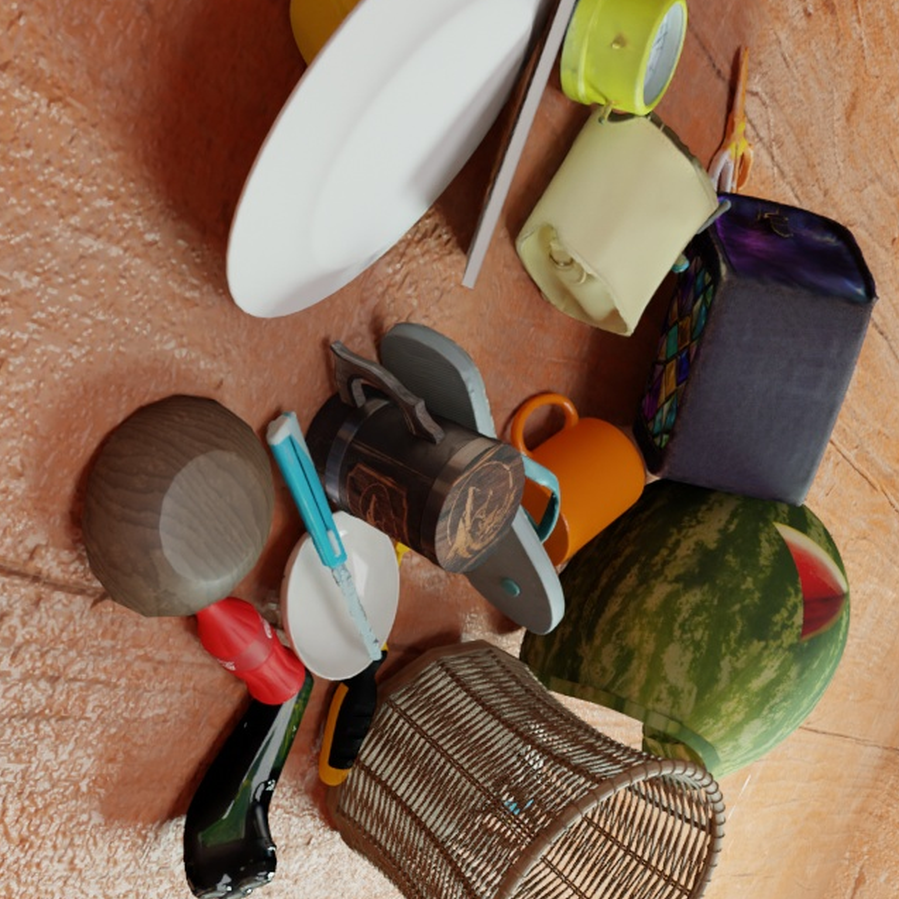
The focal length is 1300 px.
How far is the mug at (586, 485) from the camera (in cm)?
94.6
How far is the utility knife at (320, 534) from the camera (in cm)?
76.6
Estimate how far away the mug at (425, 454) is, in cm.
74.4
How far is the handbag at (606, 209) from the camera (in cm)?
85.7
